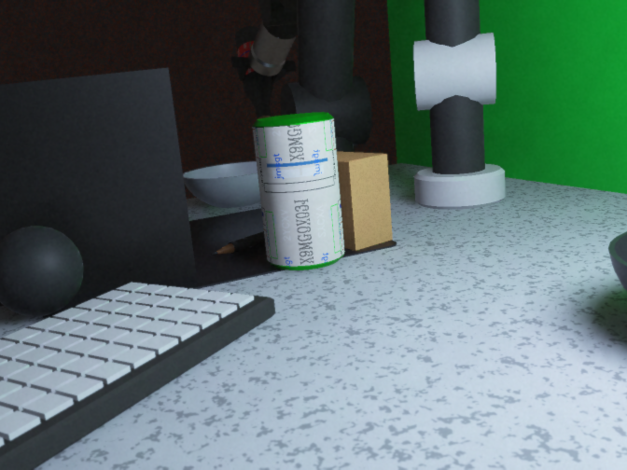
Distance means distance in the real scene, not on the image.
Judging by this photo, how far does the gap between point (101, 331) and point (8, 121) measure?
0.201 meters

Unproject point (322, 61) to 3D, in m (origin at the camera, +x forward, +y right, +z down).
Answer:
(0.862, 0.011, -0.224)

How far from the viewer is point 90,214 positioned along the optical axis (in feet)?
1.715

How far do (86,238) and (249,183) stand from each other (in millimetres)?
311

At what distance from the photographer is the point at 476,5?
0.702 meters

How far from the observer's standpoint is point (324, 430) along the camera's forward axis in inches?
11.83

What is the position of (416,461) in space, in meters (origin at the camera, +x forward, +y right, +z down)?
(0.272, 0.041, 0.091)

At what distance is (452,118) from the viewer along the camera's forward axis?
0.714 meters

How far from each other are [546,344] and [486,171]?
38.4 centimetres

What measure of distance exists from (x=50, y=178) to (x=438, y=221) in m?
0.368

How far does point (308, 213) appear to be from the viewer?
1.733 feet

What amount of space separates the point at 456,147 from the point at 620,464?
49.4 cm

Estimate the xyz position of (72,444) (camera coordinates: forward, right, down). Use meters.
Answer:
(0.301, -0.111, 0.096)

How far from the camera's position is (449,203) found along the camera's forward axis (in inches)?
28.21

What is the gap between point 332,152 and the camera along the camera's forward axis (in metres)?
0.535

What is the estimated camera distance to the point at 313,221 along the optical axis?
20.89 inches

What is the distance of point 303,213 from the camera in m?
0.528

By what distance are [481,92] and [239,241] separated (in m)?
0.298
